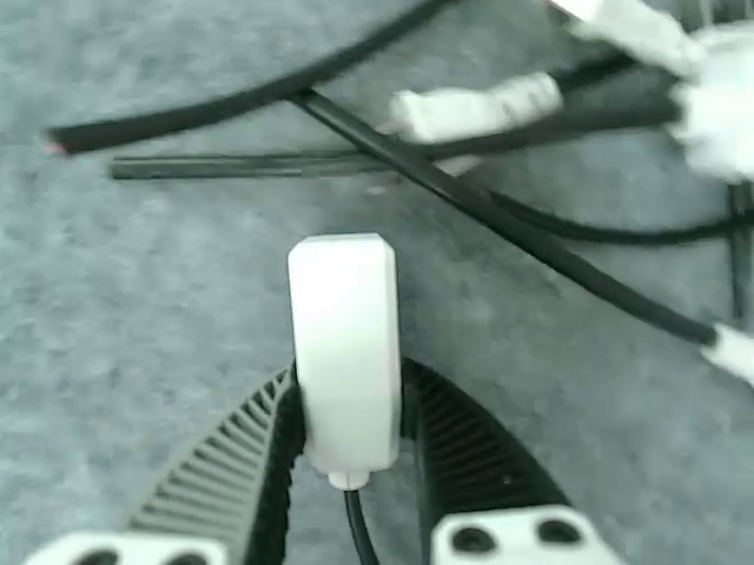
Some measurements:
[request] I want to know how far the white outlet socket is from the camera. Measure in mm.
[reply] 108 millimeters.
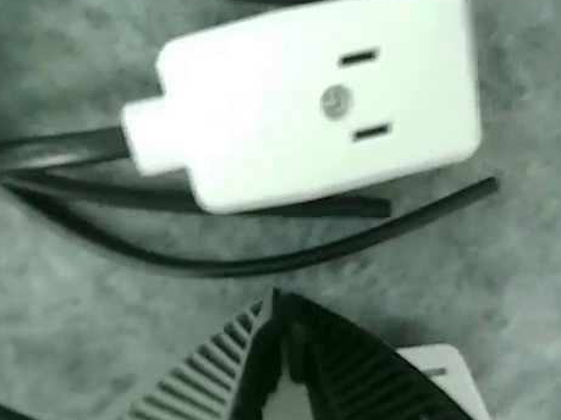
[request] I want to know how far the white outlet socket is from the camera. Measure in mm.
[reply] 86 millimeters.
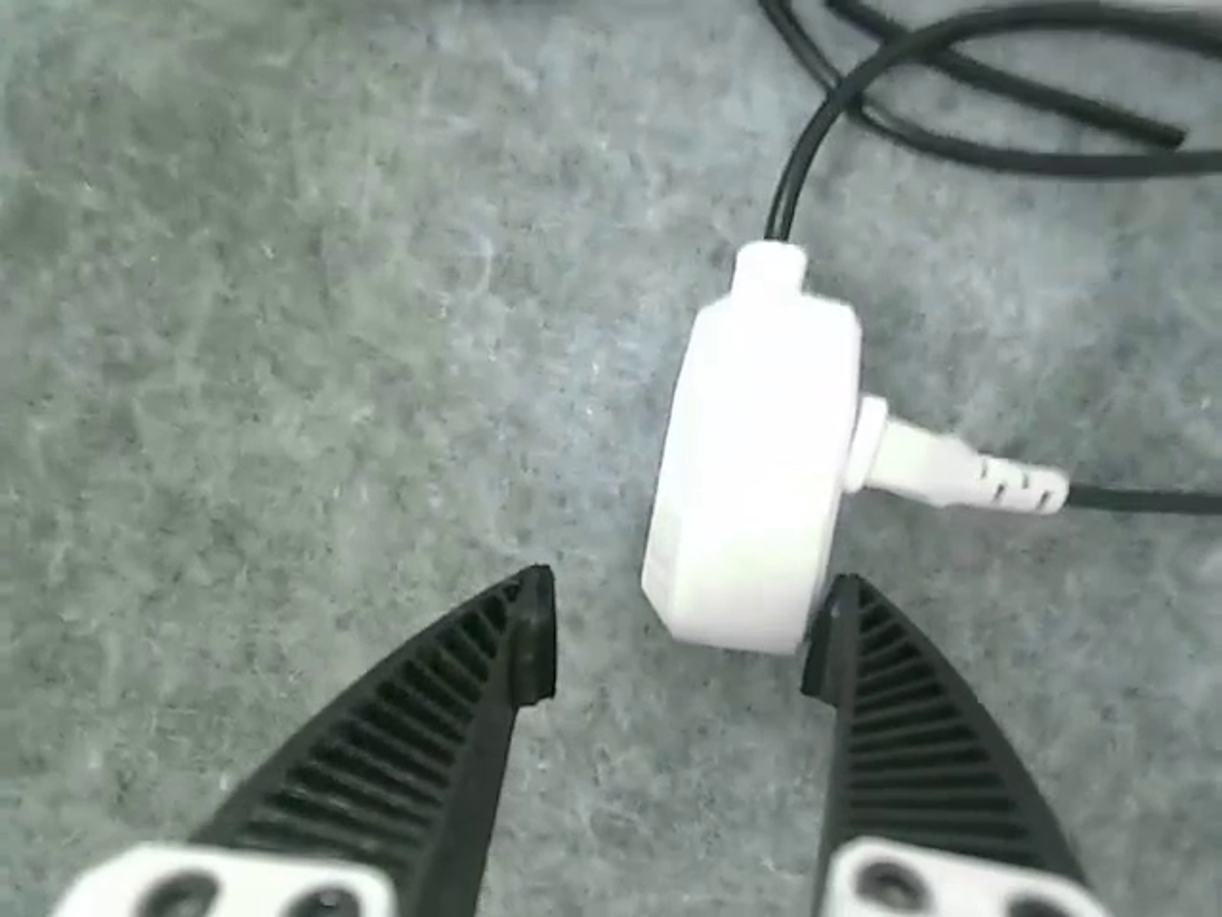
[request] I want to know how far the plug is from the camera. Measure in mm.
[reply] 128 millimeters.
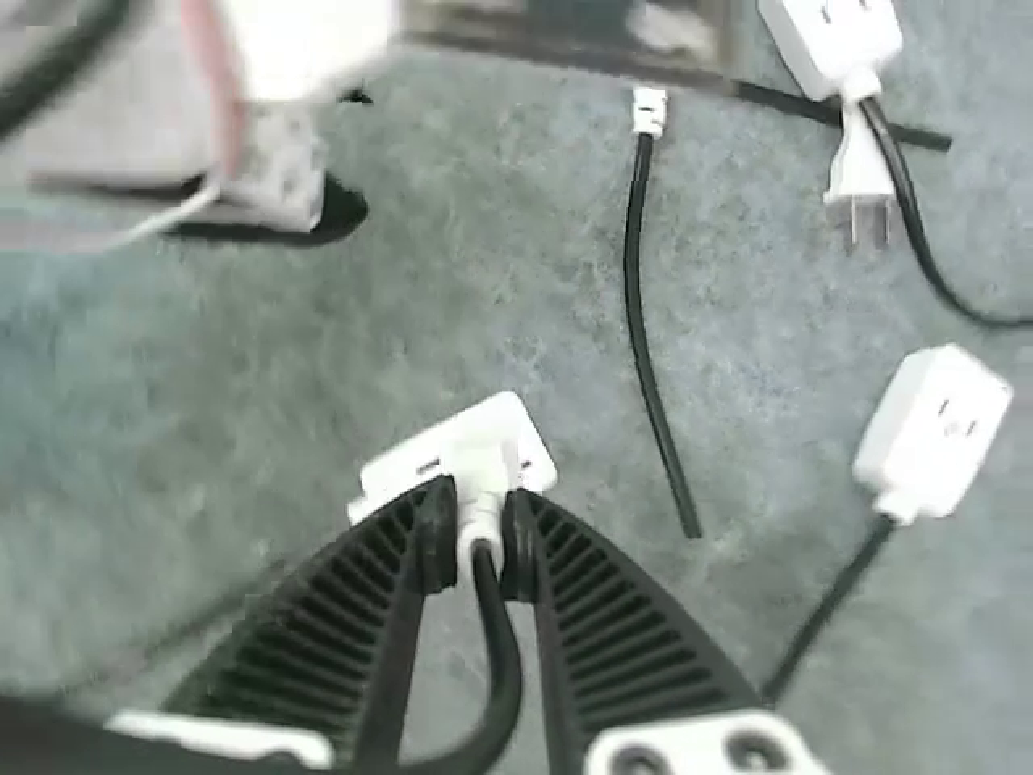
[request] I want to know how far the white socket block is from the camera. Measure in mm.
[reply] 202 millimeters.
